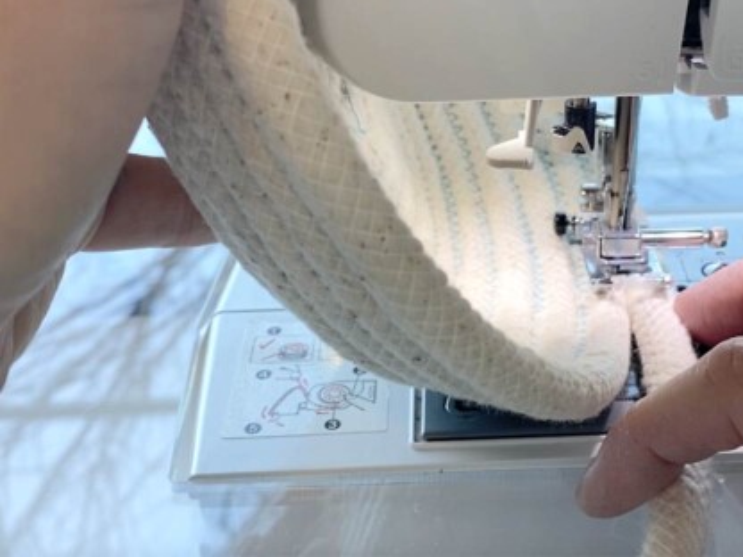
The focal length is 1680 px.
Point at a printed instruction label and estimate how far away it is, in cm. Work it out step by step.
Location: (300, 388)
Edge pixels: (236, 375), (386, 406)
Apparent size = √((386 - 236)² + (406 - 375)²) = 153 px
True size ≈ 3.2 cm
Distance from the camera = focal length · true size / apparent size = 1680 · 3.2 / 153 = 35.1 cm
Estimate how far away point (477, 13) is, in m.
0.289
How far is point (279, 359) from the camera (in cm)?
36.1
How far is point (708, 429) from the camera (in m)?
0.309
